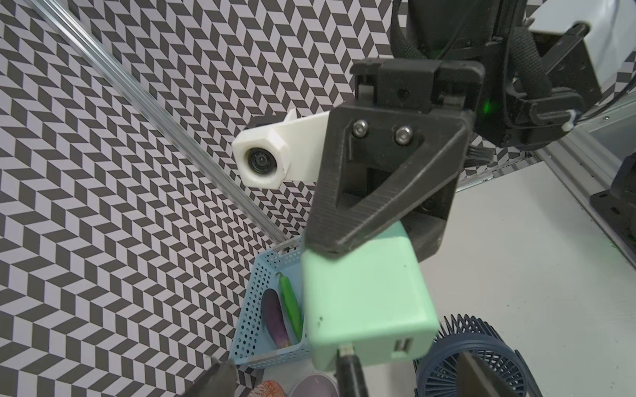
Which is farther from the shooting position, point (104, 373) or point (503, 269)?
point (503, 269)

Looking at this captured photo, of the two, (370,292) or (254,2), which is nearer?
(370,292)

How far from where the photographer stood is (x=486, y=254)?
1.578 ft

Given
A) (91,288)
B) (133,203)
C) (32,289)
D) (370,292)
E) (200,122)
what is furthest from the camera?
(200,122)

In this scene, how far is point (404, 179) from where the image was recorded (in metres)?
0.097

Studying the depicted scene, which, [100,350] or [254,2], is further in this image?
[254,2]

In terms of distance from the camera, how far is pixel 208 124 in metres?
0.622

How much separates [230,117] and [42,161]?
0.325m

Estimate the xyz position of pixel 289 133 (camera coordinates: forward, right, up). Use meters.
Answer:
(0.164, -0.017, 0.037)

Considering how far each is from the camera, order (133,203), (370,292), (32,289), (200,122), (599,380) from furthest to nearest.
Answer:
(200,122) → (133,203) → (32,289) → (599,380) → (370,292)

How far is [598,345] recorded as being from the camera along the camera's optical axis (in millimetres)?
335

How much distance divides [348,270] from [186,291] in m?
0.562

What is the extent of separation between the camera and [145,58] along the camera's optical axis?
54.0cm

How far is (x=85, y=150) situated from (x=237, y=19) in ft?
1.140

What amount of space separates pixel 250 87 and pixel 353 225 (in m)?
0.544

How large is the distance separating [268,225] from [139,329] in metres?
0.404

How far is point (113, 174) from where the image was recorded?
495mm

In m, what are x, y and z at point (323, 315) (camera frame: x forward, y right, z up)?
(0.076, 0.002, -0.033)

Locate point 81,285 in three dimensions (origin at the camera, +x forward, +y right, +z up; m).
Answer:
(0.396, -0.368, -0.127)

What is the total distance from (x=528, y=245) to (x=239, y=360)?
59.5 centimetres

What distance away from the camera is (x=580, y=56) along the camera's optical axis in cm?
17.3

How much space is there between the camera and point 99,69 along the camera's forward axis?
53.0 cm

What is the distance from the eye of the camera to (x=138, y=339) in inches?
17.12
